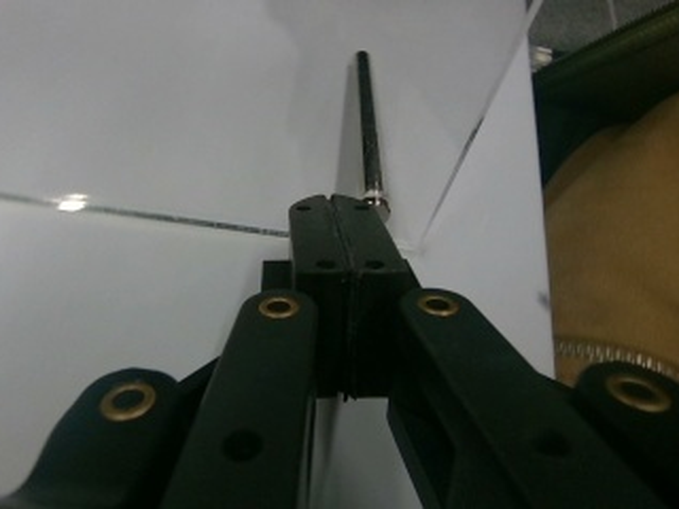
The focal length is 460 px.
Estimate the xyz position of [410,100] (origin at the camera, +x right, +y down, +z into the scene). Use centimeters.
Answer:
(2.2, -4.8, 14.7)

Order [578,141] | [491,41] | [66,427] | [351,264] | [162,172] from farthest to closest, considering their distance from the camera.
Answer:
[578,141], [491,41], [162,172], [351,264], [66,427]

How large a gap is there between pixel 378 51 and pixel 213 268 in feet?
0.315

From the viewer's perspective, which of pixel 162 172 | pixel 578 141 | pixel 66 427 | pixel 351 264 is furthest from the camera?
pixel 578 141

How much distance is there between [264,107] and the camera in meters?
0.136

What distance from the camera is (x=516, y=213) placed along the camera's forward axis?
0.133 meters

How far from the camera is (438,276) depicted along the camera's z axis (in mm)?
118

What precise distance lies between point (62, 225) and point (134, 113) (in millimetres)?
40

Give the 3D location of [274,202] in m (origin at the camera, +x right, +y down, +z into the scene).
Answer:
(-0.017, -0.014, 0.121)

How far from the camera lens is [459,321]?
7.0 centimetres

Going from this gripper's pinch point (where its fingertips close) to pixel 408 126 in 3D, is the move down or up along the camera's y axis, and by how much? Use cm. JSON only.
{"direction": "up", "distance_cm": 3.4}

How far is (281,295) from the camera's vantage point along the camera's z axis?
0.251ft

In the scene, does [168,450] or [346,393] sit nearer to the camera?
[168,450]

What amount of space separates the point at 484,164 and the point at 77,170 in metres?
0.114

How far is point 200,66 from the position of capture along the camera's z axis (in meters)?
0.139

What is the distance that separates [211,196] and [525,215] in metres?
0.086

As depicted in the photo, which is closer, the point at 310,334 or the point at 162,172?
the point at 310,334

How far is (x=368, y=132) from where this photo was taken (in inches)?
5.04

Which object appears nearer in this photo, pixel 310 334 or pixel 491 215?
pixel 310 334

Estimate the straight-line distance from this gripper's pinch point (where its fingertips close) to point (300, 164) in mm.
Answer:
30

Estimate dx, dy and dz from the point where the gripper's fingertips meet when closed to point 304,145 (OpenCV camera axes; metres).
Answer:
(-0.005, -0.027, 0.024)

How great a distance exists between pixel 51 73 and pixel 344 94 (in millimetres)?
88

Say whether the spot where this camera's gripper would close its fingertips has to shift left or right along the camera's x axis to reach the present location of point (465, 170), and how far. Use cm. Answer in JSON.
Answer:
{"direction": "right", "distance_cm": 4.1}

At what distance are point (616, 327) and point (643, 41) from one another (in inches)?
5.76

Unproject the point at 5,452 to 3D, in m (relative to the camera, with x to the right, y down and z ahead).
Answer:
(-0.064, 0.038, 0.083)

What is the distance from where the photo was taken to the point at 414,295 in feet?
0.253

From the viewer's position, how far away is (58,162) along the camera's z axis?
0.376 ft
